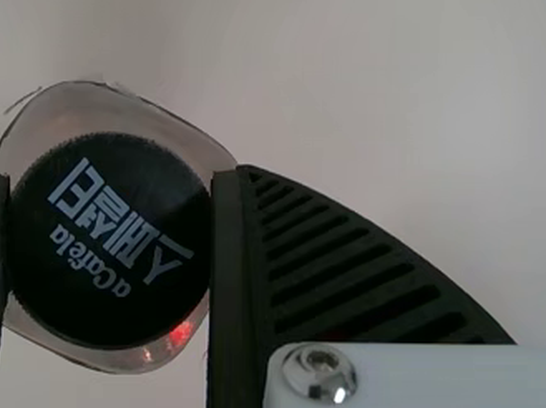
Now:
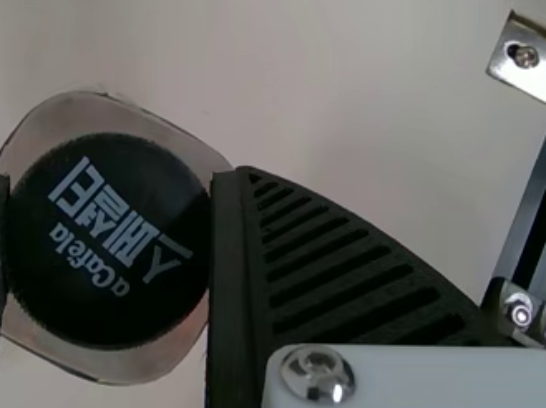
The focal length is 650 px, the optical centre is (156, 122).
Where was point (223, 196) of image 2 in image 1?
on the gripper
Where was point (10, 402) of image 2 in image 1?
[42, 400]
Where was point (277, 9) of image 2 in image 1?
[377, 101]
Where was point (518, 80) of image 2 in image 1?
out of view
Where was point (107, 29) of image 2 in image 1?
[213, 80]
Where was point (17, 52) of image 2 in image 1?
[126, 81]
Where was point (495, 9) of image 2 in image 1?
out of view
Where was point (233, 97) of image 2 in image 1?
[315, 173]
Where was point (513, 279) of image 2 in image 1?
out of view
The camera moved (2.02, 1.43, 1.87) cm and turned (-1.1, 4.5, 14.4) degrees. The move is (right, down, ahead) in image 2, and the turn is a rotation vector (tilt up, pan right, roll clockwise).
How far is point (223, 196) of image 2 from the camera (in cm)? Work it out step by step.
Same point in image 1: it moves with the camera, so can't triangulate
Depth by eye ~ 11.7 cm
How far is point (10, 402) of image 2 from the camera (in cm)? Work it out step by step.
Same point in image 1: (42, 400)
Lens distortion: small
Corrected for the turn = (42, 400) rotated by (1.1, -4.5, -14.4) degrees = (62, 415)
Disparity in x = 62 - 10 = 52 px
Pixels from centre = 62 - 156 = -94 px
Depth = (focal length * move right - pixels from centre * move ahead) / disparity = (650 * 2.02 - (-94) * 1.87) / 52 = (1313 - (-175.78)) / 52 = 1488.78 / 52 = 28.6 cm
